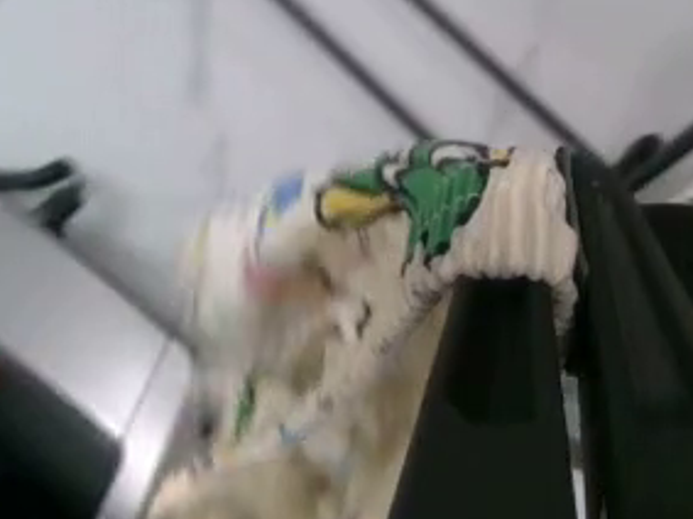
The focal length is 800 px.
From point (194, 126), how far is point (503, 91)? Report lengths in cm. 43.0 cm
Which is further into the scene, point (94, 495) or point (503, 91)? Point (503, 91)
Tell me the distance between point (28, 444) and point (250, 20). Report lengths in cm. 62.2 cm
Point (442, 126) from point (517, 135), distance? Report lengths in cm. 11.5 cm
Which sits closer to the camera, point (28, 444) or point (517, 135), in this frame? Point (28, 444)
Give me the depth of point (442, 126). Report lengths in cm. 109.0 cm
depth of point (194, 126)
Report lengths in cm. 102.8 cm
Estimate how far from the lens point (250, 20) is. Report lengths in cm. 107.5 cm
